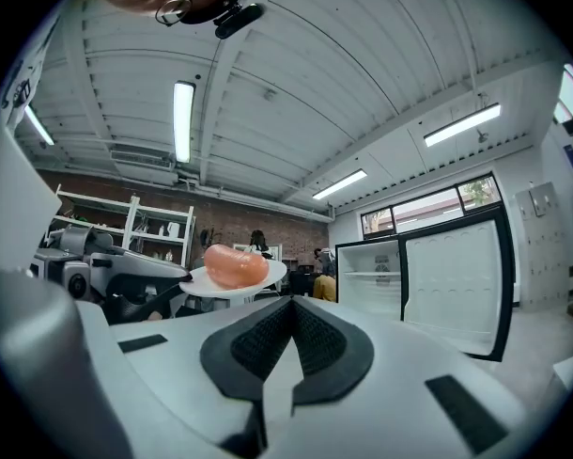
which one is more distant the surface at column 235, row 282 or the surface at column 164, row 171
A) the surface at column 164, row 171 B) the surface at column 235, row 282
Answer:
A
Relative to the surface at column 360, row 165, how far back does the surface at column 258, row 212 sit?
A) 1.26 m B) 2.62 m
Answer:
A
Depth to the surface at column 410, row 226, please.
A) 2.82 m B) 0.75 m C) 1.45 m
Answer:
A
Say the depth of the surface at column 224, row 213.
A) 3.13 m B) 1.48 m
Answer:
A
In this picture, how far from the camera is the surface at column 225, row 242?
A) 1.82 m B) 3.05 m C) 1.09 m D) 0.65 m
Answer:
B
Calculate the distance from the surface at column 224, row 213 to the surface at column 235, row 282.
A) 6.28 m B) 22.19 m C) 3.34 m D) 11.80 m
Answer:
C
